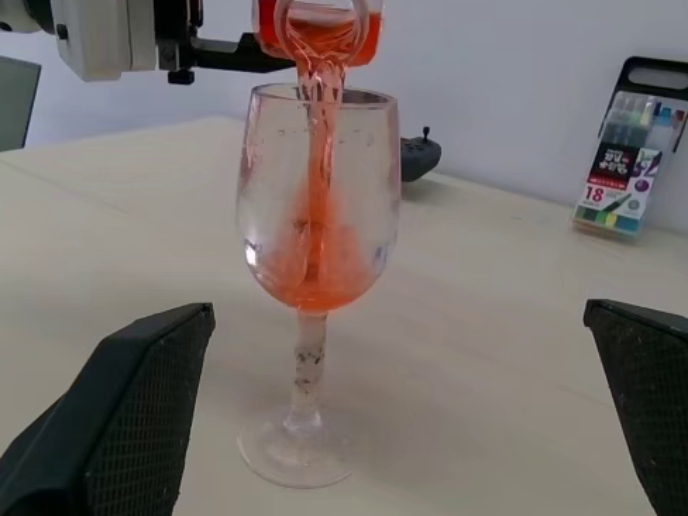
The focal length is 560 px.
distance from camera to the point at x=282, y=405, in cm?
30.2 centimetres.
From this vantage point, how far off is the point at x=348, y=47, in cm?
24.9 centimetres.
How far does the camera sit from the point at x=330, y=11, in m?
0.243 metres.
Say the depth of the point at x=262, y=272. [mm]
238 millimetres.
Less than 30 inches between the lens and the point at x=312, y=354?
Yes.
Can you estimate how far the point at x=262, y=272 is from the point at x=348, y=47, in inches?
4.2 inches.
